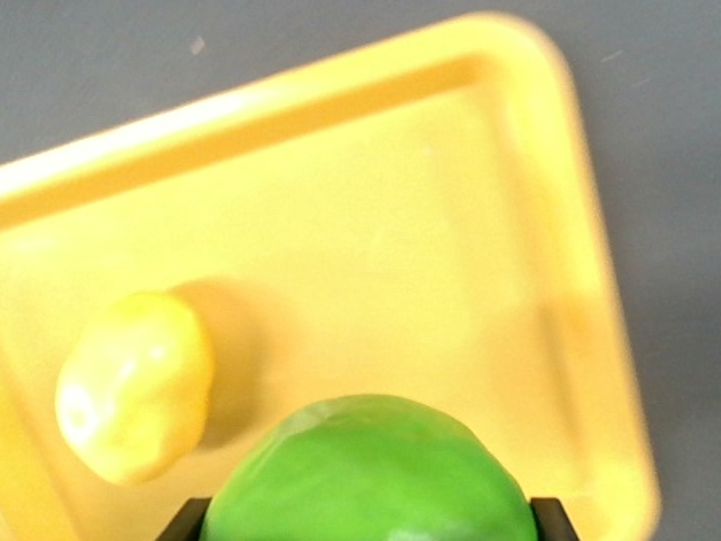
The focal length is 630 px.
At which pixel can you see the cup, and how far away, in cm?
I don't see the cup anywhere in the frame.

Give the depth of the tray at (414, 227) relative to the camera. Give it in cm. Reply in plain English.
The distance between the lens and the tray at (414, 227) is 29.1 cm.

